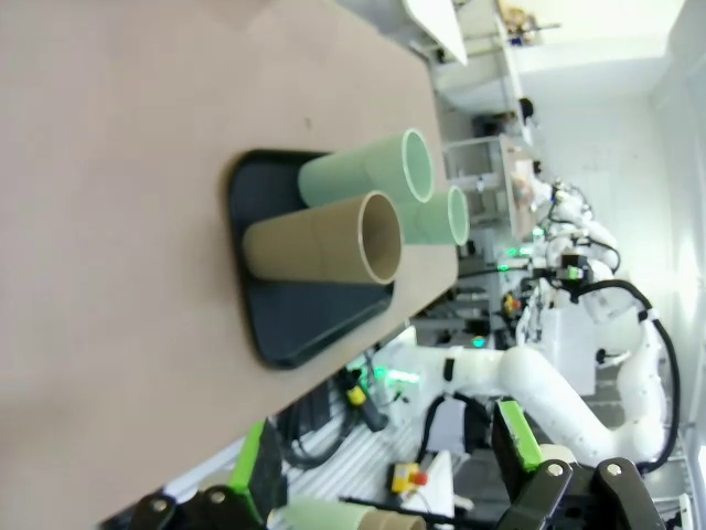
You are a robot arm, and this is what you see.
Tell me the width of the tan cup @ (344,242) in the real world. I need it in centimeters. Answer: 6.9
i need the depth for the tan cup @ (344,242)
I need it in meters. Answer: 0.347
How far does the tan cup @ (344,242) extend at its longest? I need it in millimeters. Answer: 167
